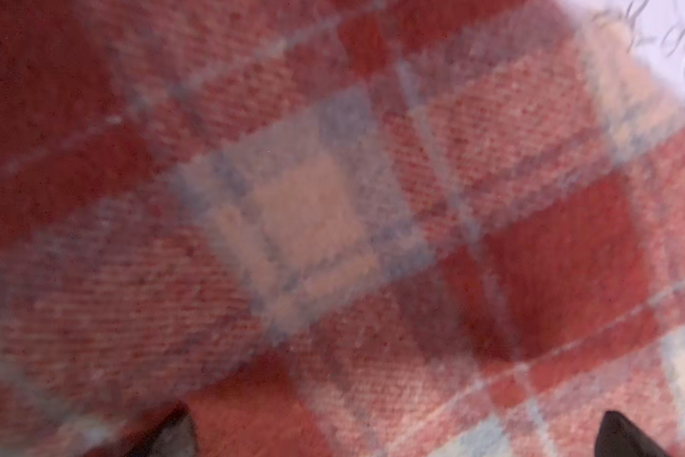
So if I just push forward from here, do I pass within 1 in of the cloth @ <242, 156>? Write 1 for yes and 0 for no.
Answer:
0
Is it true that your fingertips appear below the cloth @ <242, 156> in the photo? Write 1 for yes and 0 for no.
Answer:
1
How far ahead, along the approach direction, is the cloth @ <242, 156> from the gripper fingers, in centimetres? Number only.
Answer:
2.5
